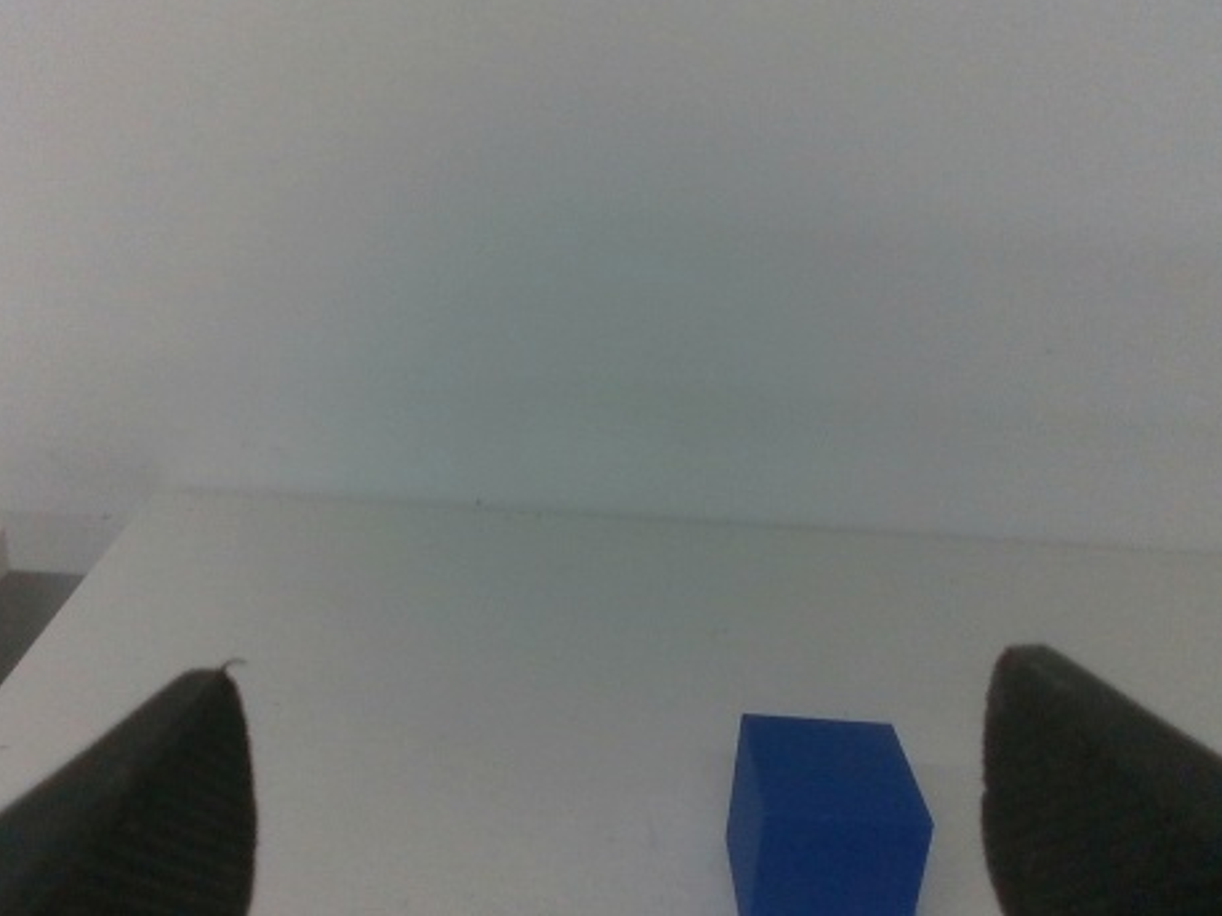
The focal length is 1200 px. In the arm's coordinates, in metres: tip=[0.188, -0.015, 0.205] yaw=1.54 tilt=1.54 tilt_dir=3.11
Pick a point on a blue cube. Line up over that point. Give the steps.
Blue cube: pixel (829, 826)
Spot straight below the gripper: below the picture
Offset right in the picture ~ 0.086 m
Offset up in the picture ~ 0.182 m
Picture right, in the arm's axes = (cos(yaw), sin(yaw)) = (cos(1.54), sin(1.54)) = (0.031, 1.000)
Picture up, in the arm's axes = (-sin(yaw), cos(yaw)) = (-1.000, 0.031)
Move = offset right * picture right + offset up * picture up = 0.086 * (0.031, 1.000) + 0.182 * (-1.000, 0.031) = (-0.179, 0.092) m
Goal = tip + move = (0.188, -0.015) + (-0.179, 0.092) = (0.009, 0.077) m
Distance to move = sqrt((-0.179)**2 + 0.092**2) = 0.201 m
Lined up already (within 0.02 m)? 0.201 >= 0.02, so no
